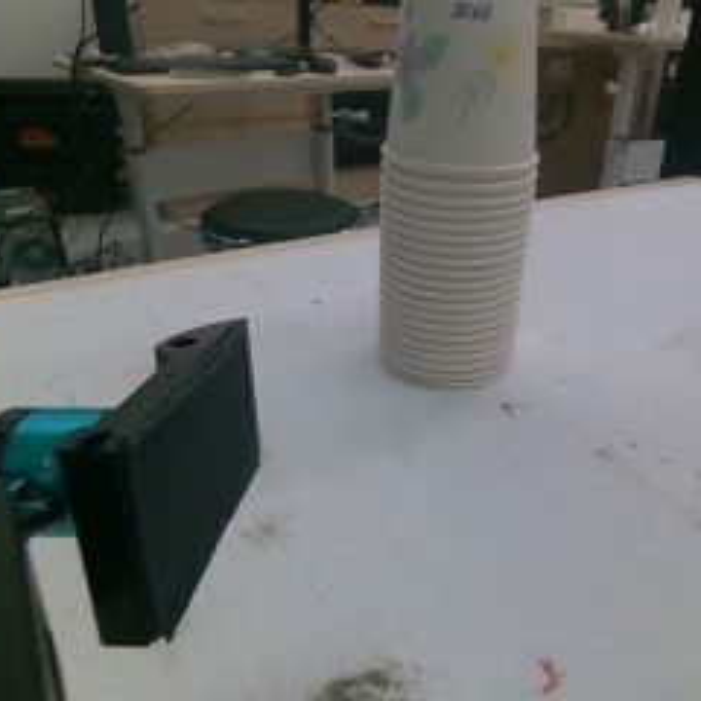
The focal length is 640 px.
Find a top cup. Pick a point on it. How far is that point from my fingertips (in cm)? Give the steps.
Where the fingertips would meet: at (492, 391), depth: about 11.4 cm
Top cup: at (462, 124), depth: about 25.5 cm
Forward = object depth - fingertip depth = 25.5 - 11.4 = 14.1 cm
Right of the fingertips: about 0.0 cm
Down from the fingertips: about -9.8 cm
Total distance = sqrt(forward^2 + right^2 + down^2) = sqrt(14.1^2 + 0.0^2 + (-9.8)^2) = 17.2 cm
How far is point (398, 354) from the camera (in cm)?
31.3
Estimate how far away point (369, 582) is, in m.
0.208
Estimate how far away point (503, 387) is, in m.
0.319
